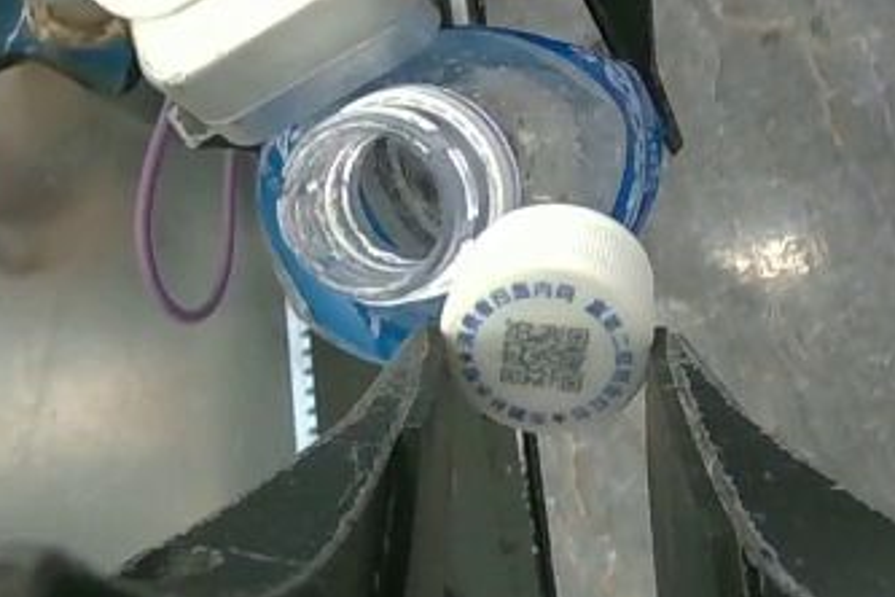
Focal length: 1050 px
Q: Is the breadth of the round white cap at (x=552, y=302) smaller than 1.7 cm?
A: no
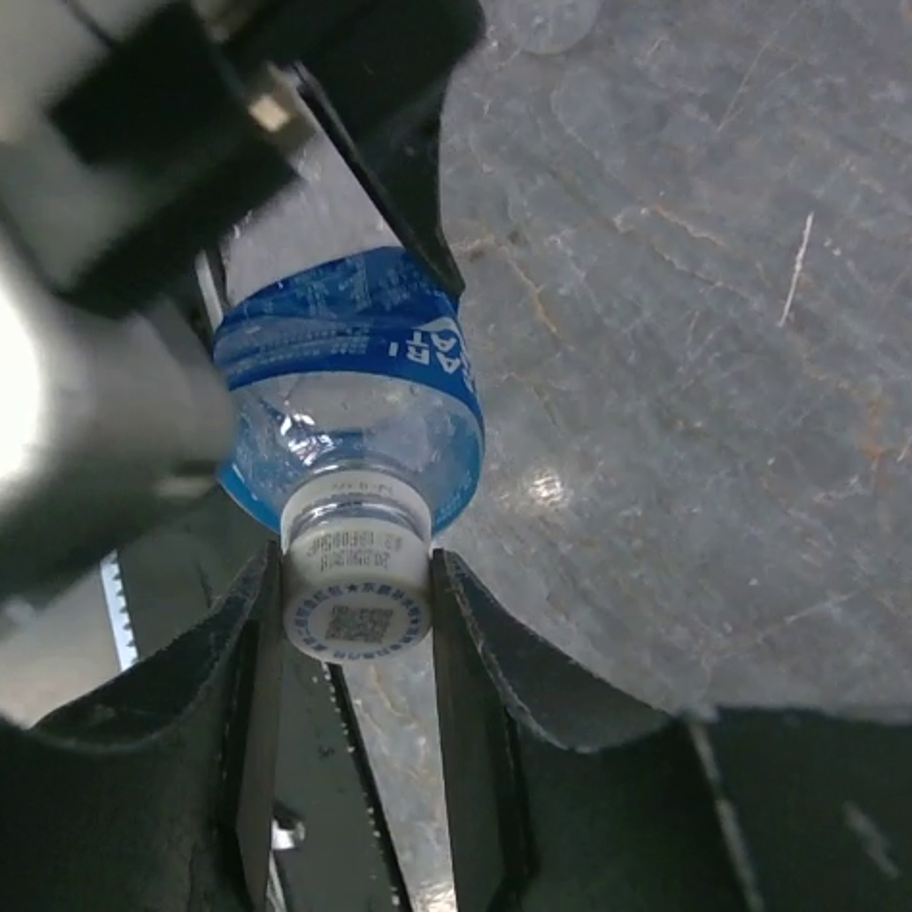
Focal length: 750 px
Q: Is the breadth of the blue-labelled bottle at (x=343, y=360) smaller than 4 cm?
A: no
